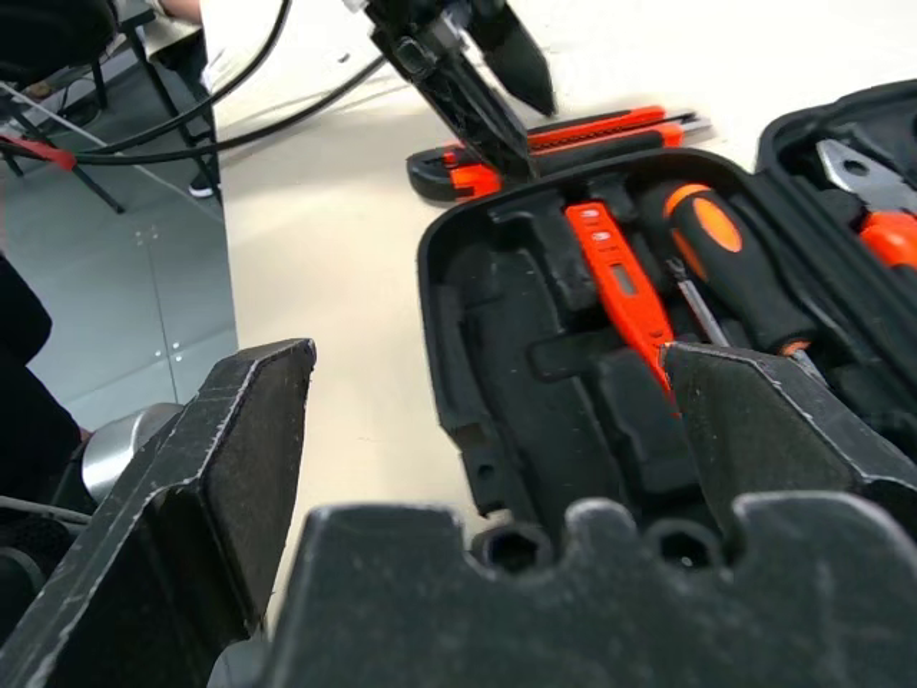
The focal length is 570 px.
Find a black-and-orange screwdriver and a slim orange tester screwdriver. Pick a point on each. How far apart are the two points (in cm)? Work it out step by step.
Black-and-orange screwdriver: pixel (731, 258), depth ≈ 21.2 cm
Slim orange tester screwdriver: pixel (616, 280), depth ≈ 21.8 cm
Difference across the image ≈ 4.2 cm
Depth difference = 21.8 - 21.2 = 0.6 cm
Total distance = √(difference across the image² + depth difference²) = √(4.2² + 0.6²) = 4.2 cm
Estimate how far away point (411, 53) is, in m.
0.231
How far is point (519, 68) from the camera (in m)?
0.292
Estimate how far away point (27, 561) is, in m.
0.273
